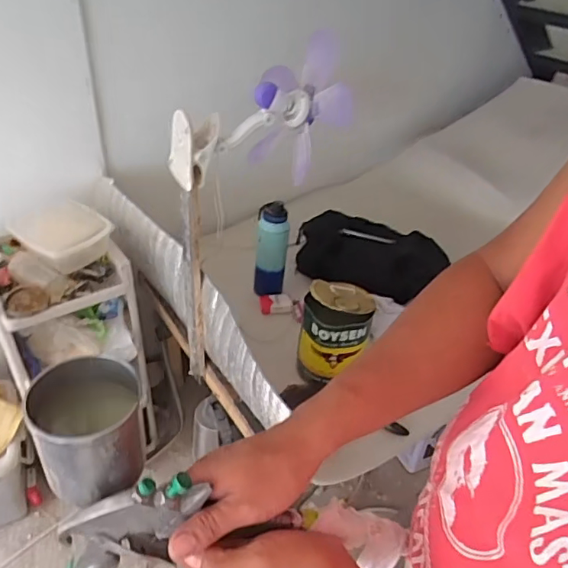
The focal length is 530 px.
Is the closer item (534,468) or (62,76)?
(534,468)

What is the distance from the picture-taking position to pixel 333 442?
0.405 meters

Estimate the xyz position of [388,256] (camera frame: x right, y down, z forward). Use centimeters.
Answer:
(31.6, -8.4, 158.0)

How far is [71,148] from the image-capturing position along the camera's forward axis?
1602 millimetres

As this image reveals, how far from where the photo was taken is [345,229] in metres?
1.598

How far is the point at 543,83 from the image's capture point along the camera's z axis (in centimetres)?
226.6

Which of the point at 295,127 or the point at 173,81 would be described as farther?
the point at 173,81

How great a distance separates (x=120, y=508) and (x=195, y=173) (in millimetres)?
729

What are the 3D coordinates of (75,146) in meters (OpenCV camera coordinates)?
(-0.635, -0.420, 1.603)

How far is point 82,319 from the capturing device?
1.377 meters

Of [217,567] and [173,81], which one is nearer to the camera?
[217,567]

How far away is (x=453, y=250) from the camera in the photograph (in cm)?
227.2

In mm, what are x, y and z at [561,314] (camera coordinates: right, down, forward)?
(163, 18, 309)

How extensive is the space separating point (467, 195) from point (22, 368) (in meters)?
1.855

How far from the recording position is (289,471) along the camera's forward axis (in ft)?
1.274

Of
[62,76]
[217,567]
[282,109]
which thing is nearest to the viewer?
[217,567]

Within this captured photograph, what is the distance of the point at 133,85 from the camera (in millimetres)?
1538

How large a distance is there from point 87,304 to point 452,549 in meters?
1.059

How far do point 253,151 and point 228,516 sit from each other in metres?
0.937

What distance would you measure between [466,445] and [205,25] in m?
1.529

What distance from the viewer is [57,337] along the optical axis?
135.2 centimetres

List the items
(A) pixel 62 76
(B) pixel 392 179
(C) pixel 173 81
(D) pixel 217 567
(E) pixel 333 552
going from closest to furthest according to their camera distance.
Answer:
(D) pixel 217 567
(E) pixel 333 552
(A) pixel 62 76
(C) pixel 173 81
(B) pixel 392 179

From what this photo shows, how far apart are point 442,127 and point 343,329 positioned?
145.7 cm
